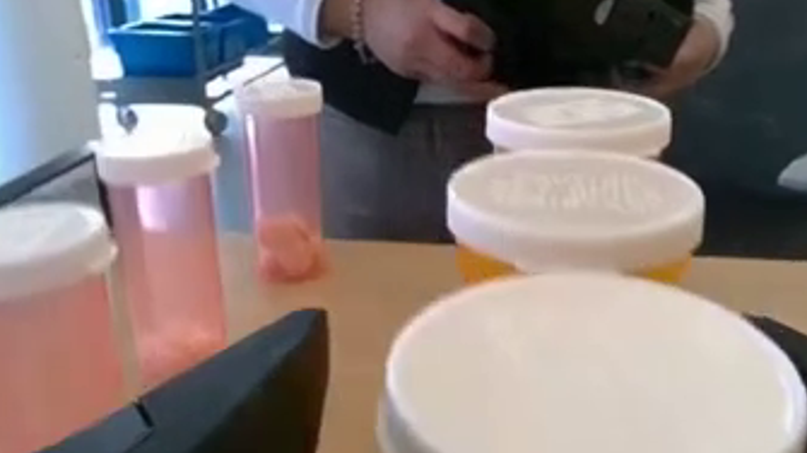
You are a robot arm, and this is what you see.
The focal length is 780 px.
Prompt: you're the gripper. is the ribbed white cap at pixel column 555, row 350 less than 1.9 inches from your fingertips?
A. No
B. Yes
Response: B.

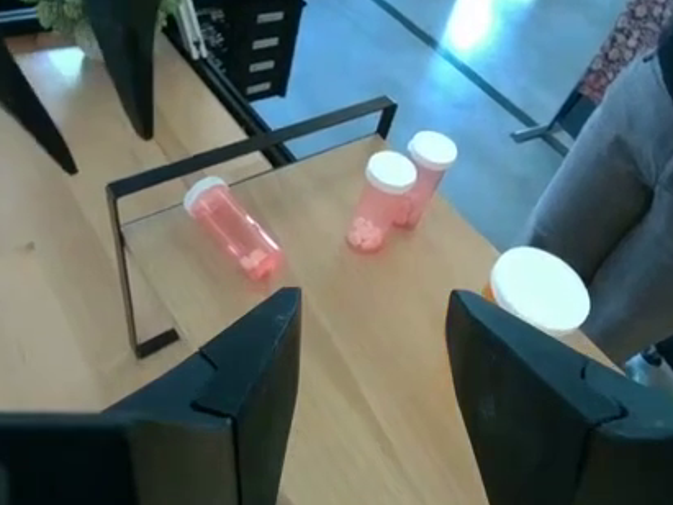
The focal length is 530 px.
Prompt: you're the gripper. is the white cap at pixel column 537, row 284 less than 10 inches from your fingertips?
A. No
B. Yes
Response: B.

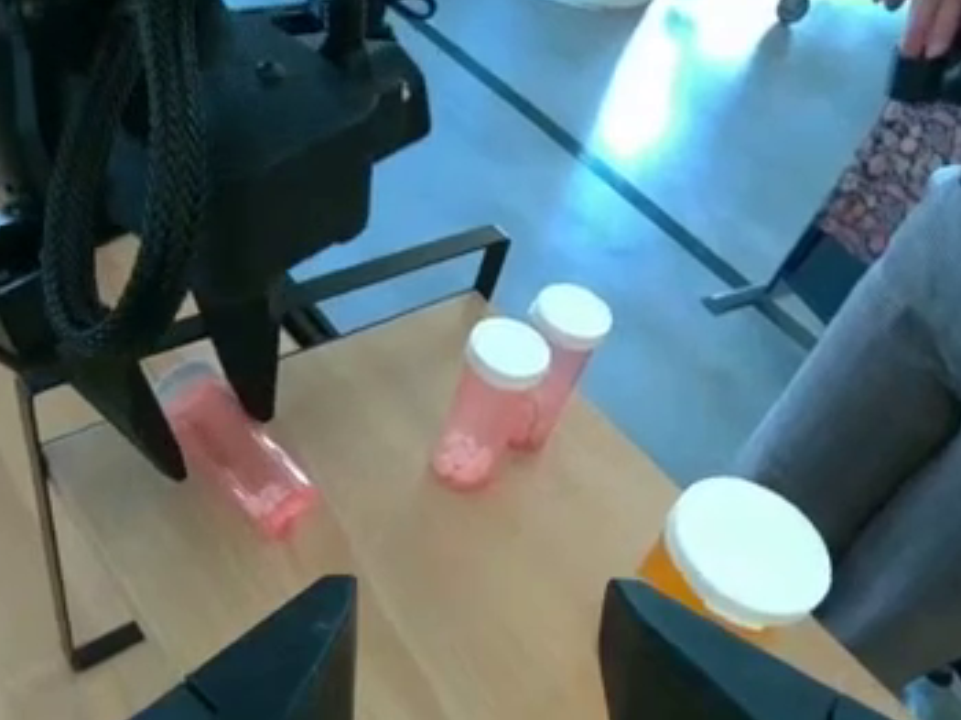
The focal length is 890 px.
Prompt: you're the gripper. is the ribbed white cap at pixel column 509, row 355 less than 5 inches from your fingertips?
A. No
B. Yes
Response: A.

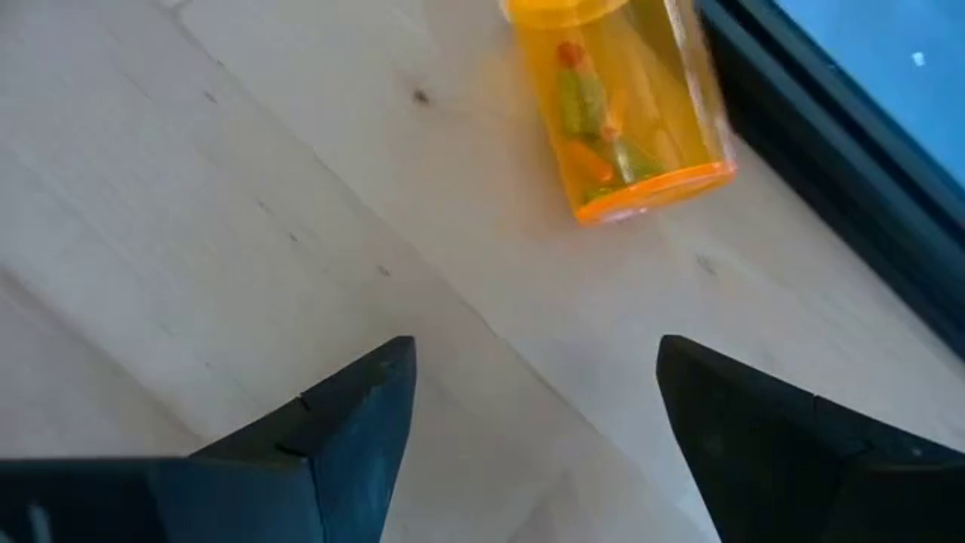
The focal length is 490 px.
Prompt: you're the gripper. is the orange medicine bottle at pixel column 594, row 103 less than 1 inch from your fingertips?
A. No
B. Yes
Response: A.

